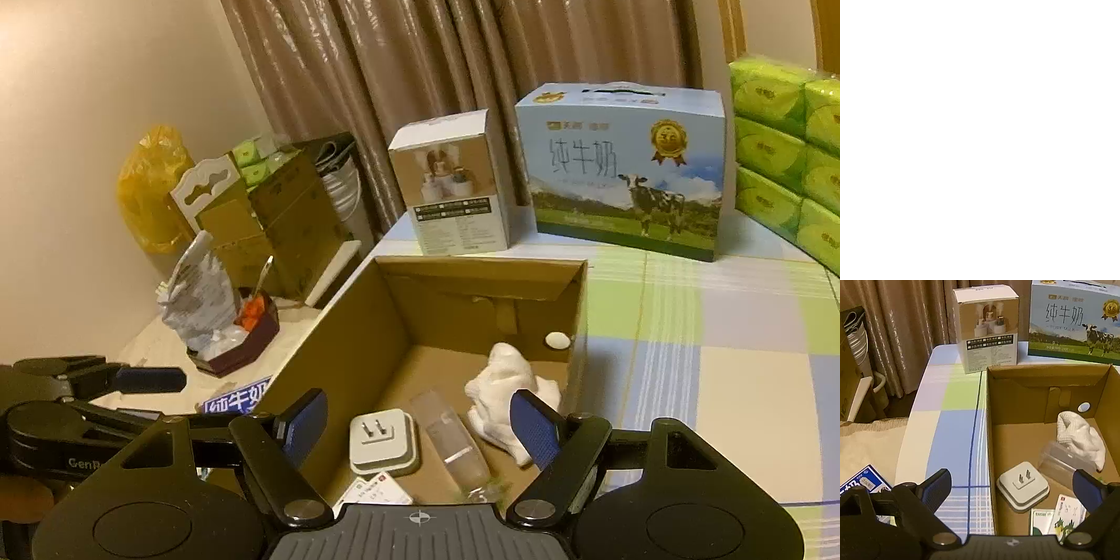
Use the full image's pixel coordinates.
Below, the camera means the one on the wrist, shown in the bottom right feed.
To fit around the white plug adapter seen at (1022, 492), the fingers should spread 2.5 in.
